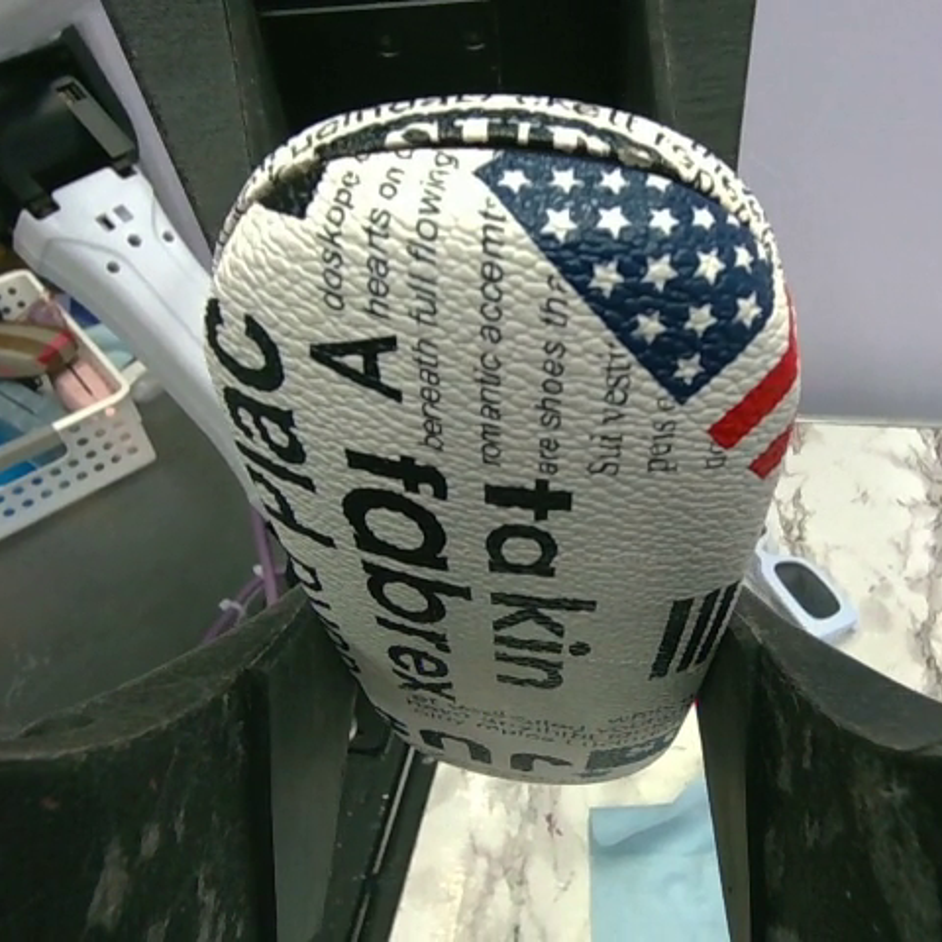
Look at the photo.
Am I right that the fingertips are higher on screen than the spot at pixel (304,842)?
Yes

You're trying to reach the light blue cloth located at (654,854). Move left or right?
Right

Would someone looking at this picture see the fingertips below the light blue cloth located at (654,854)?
No

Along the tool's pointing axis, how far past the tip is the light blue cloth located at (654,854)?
3.2 centimetres

